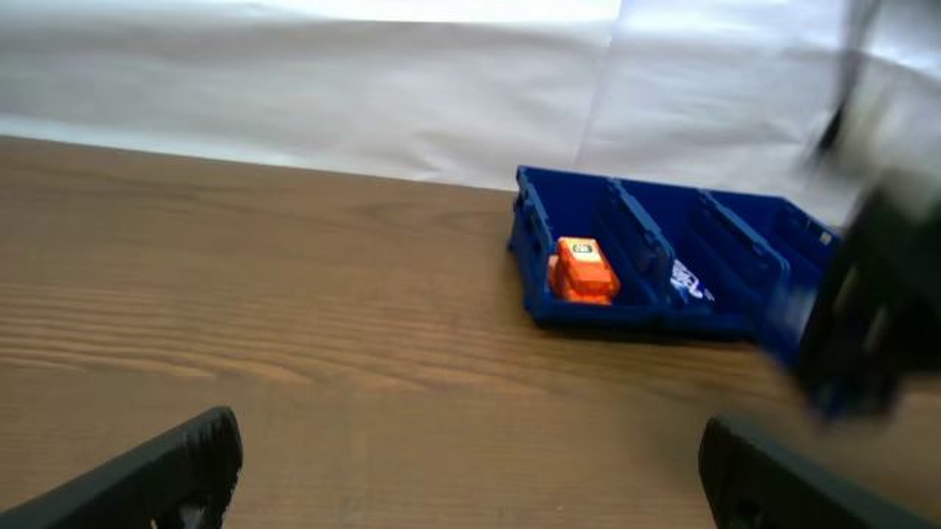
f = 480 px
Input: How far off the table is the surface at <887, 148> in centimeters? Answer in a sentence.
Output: Its height is 20.1 cm.
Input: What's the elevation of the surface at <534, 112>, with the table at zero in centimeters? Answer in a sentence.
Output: It's 10.6 cm up.
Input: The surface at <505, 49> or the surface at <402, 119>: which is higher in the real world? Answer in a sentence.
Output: It's the surface at <505, 49>.
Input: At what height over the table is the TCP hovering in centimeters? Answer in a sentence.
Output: I'd estimate 16.3 cm.
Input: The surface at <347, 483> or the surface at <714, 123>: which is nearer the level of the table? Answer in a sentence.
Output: It's the surface at <347, 483>.
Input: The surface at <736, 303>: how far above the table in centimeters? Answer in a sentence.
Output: It's 2.9 cm up.
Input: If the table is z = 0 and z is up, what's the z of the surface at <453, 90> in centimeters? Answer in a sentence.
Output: Its height is 11.8 cm.
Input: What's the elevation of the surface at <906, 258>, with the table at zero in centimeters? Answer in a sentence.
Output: It's 17.1 cm up.
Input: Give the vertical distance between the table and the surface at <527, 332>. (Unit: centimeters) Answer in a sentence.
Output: It's 0.0 cm up.
